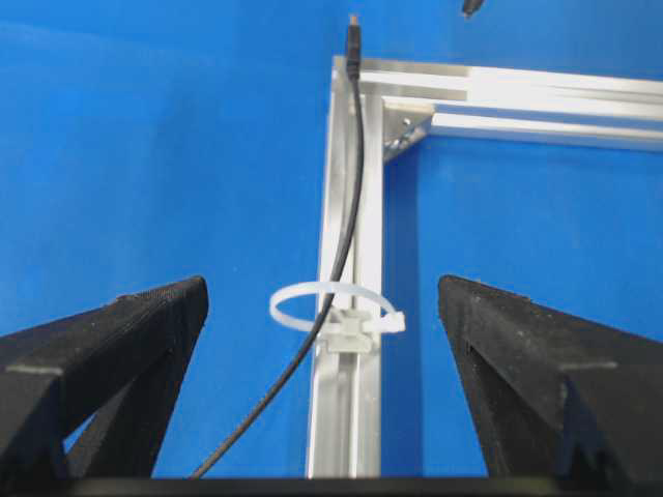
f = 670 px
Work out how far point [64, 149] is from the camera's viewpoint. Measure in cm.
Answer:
37.4cm.
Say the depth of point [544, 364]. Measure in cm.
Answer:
9.0cm.
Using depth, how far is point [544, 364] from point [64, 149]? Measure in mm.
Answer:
341mm.
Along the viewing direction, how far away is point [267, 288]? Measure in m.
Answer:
0.340m.
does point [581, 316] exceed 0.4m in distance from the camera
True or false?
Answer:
False.
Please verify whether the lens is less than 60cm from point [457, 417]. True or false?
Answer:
True.
